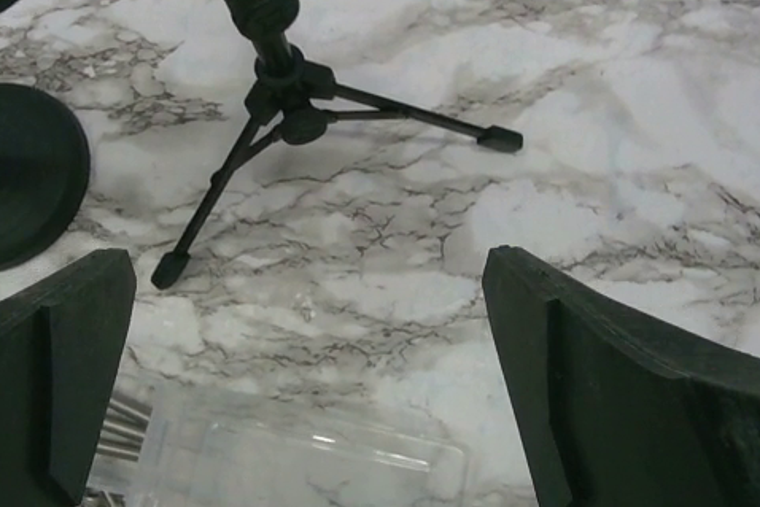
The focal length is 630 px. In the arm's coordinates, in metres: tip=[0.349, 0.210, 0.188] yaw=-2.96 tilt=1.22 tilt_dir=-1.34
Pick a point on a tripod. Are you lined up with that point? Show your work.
Tripod: pixel (282, 92)
Spot straight below the gripper: (366, 339)
Gap right in the image ≈ -0.029 m
Gap up in the image ≈ 0.100 m
Image right, in the arm's axes = (cos(yaw), sin(yaw)) = (cos(-2.96), sin(-2.96)) = (-0.984, -0.181)
Image up, in the arm's axes = (-sin(yaw), cos(yaw)) = (0.181, -0.984)
Move = gap right × image right + gap up × image up = -0.029 × (-0.984, -0.181) + 0.100 × (0.181, -0.984) = (0.047, -0.093) m
Target = tip + move = (0.349, 0.210) + (0.047, -0.093) = (0.396, 0.117) m
Distance to move = √(0.047² + (-0.093)²) = 0.104 m
Lined up (within 0.02 m)? 0.104 ≥ 0.02, so no
